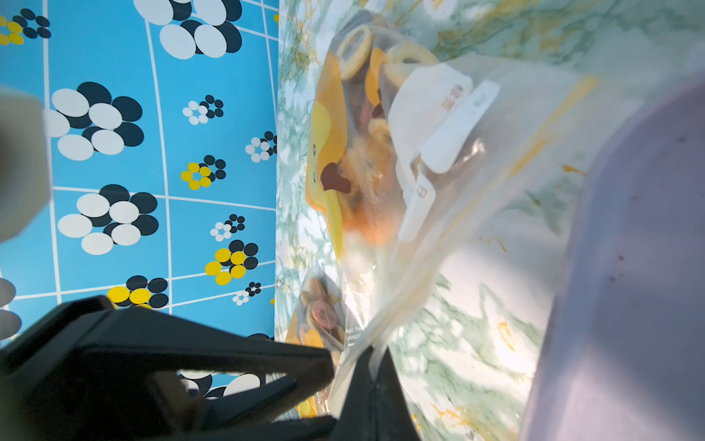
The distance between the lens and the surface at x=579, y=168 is 0.091 meters.
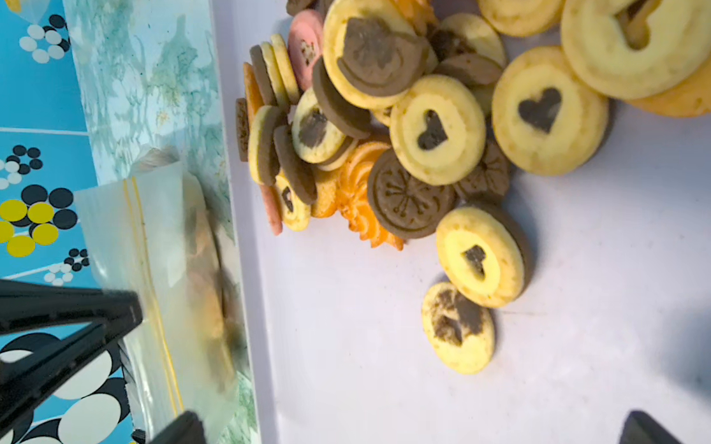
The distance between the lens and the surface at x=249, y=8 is 0.213 meters.
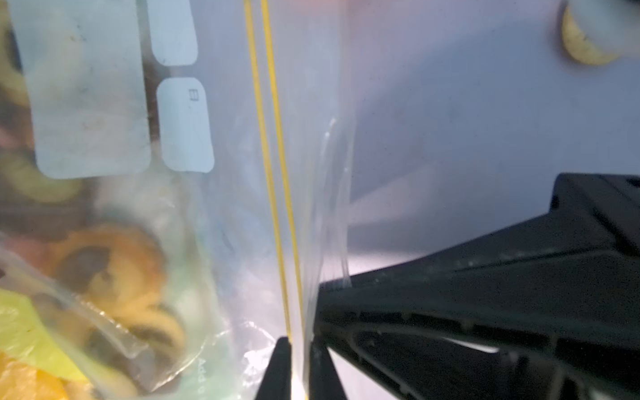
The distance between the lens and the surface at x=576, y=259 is 0.072 meters.
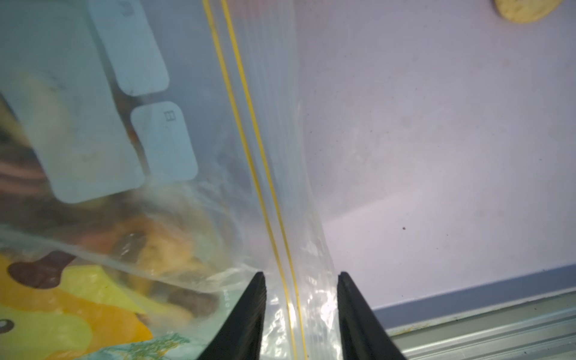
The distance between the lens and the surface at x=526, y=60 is 0.091 meters.
